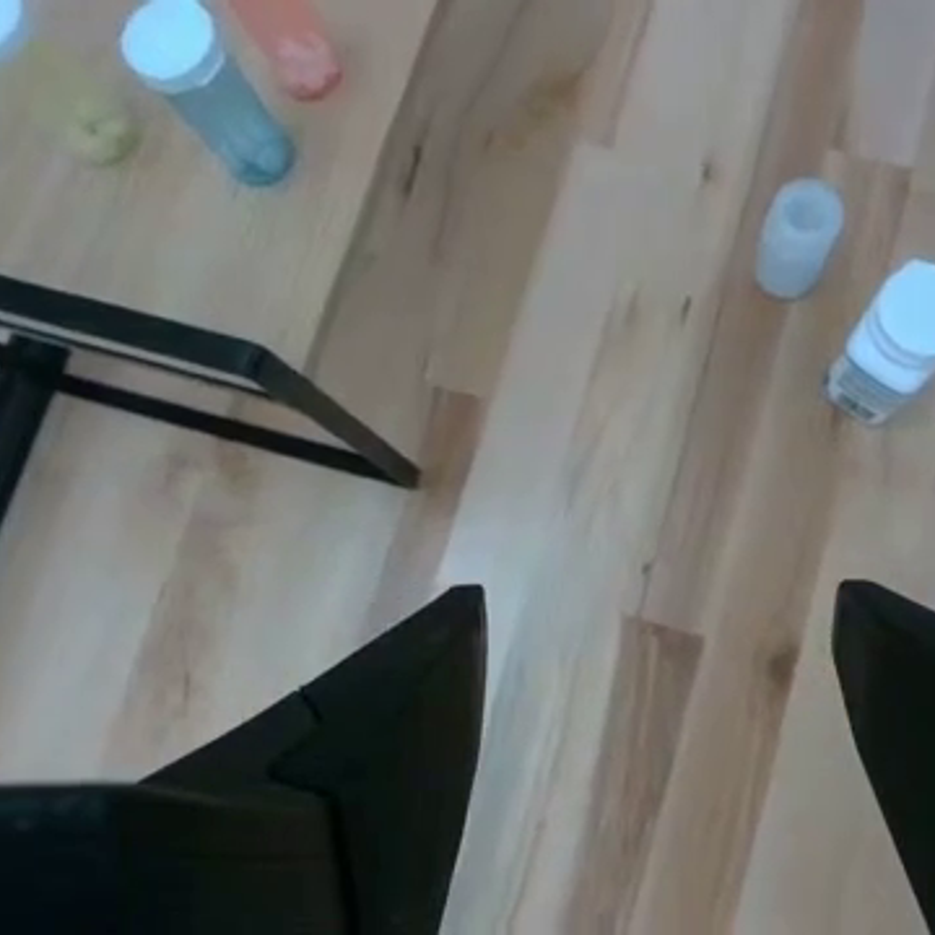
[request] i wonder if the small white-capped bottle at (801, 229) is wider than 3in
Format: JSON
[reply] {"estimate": false}
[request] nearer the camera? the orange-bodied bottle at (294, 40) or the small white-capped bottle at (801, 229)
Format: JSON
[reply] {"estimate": "orange-bodied bottle"}
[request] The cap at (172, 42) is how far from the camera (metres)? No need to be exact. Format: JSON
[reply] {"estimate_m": 0.24}
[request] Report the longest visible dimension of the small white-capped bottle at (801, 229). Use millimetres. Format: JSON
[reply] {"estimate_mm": 62}
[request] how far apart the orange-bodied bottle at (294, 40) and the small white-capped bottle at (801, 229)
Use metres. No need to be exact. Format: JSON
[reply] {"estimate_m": 0.22}
